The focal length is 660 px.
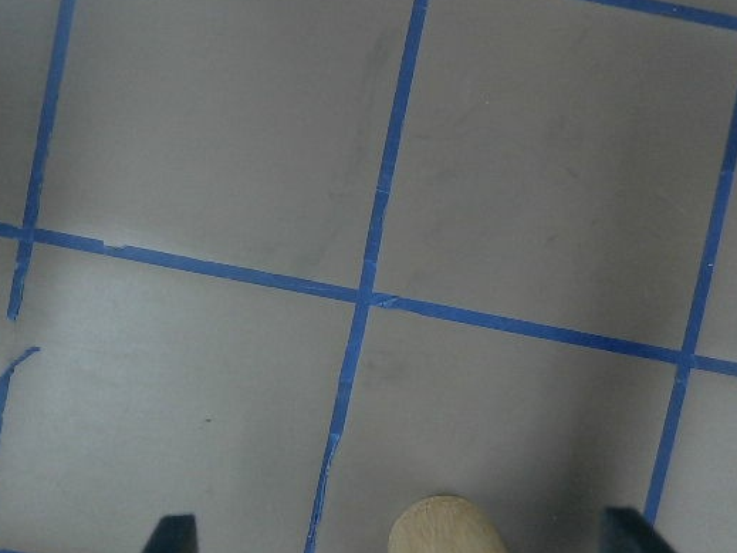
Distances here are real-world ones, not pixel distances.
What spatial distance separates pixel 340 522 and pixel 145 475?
0.146 m

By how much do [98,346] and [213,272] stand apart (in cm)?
9.9

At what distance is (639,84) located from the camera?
1.539ft

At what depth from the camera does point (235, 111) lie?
462 millimetres

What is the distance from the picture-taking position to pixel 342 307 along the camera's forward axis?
47.1 centimetres

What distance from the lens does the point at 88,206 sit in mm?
462

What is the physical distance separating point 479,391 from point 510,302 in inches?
2.68

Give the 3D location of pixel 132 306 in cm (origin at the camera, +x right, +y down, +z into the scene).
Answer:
(-16.9, 2.1, 46.7)

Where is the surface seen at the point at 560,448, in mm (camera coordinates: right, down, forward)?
(138, 124, 481)

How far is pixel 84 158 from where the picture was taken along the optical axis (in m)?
0.460

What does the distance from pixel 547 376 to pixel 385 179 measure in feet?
0.597

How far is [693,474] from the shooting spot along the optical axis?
48.5 cm

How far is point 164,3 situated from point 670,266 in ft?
1.316

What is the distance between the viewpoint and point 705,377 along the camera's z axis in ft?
1.580

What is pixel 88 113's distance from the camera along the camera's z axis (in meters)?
0.459

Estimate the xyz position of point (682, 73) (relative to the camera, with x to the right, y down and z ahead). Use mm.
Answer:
(219, -142, 470)

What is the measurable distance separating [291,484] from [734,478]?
32.2cm

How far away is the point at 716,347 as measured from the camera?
1.577 ft
